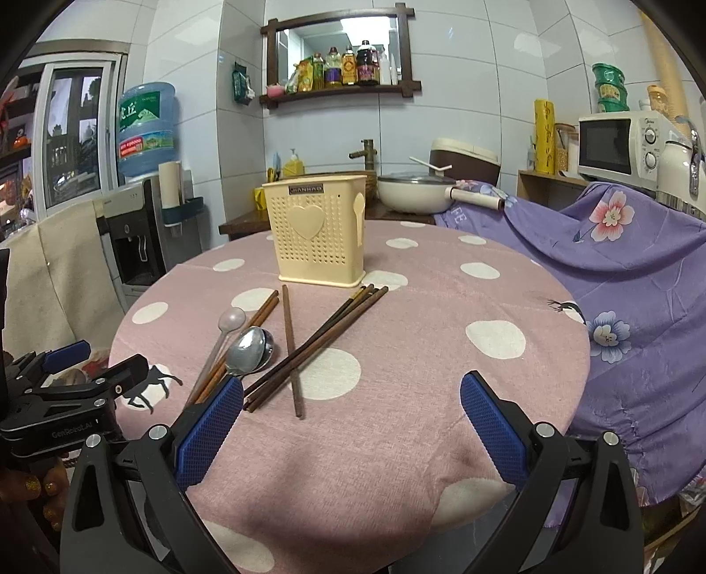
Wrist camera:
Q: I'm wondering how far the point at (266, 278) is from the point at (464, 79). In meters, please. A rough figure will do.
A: Straight line: 1.29 meters.
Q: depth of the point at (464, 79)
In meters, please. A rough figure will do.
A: Maybe 0.89 meters.
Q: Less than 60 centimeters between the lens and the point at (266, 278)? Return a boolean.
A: True
